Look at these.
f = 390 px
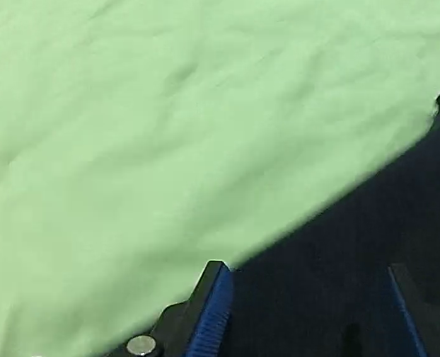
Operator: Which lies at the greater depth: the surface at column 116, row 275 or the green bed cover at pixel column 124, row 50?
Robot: The green bed cover at pixel column 124, row 50.
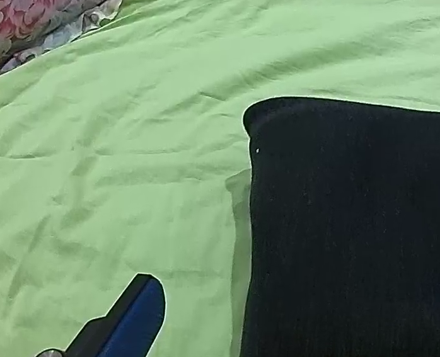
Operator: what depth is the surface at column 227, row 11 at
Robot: Roughly 40.3 centimetres.
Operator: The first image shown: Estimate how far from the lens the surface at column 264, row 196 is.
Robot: Roughly 20.1 centimetres.
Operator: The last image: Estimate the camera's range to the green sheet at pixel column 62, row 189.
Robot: Roughly 27.3 centimetres.
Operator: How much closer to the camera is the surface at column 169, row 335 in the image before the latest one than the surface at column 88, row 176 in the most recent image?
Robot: 19.3 centimetres.
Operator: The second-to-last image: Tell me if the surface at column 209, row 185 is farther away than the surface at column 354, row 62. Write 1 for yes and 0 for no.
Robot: 0
